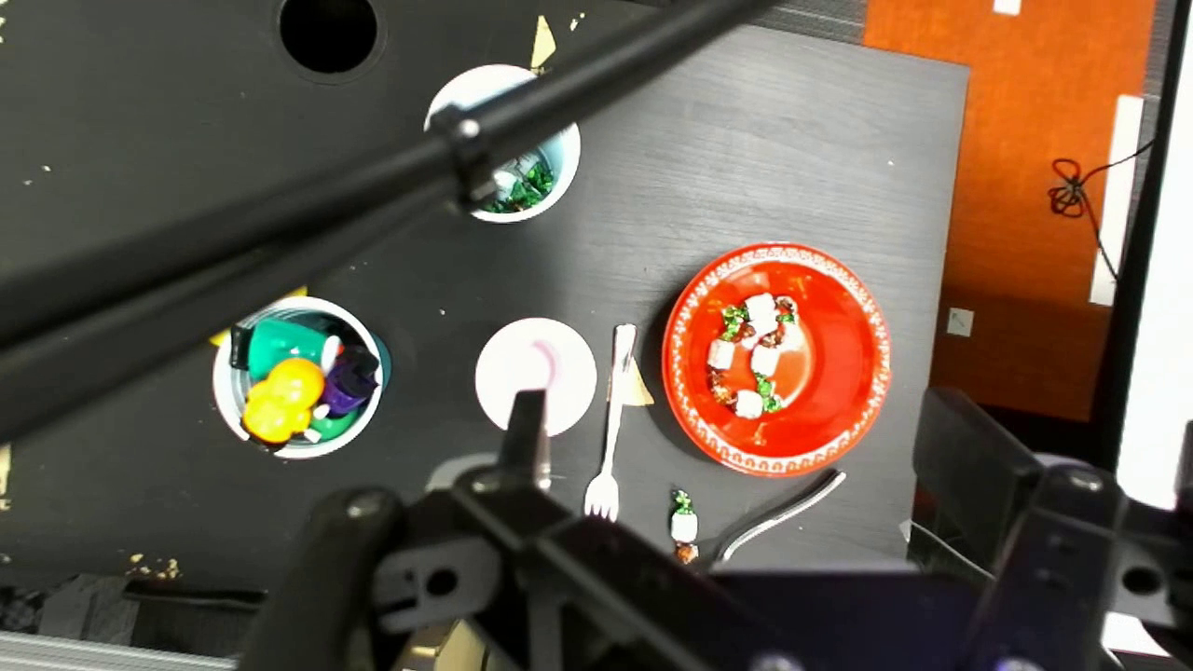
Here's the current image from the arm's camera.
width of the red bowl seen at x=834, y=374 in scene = 17.6 centimetres.
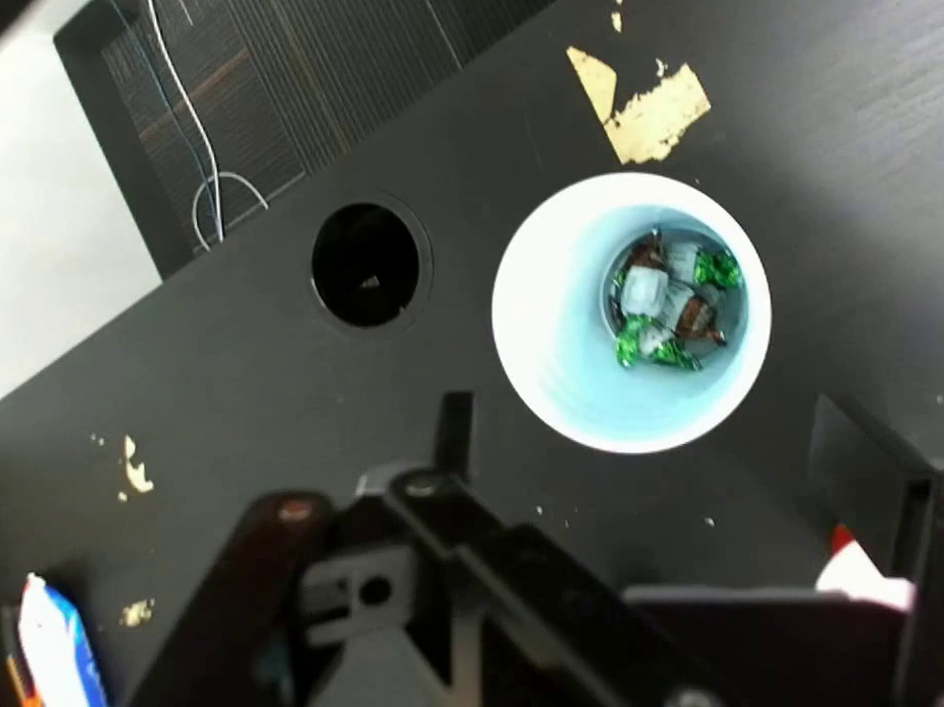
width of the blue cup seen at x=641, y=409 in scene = 9.6 centimetres.
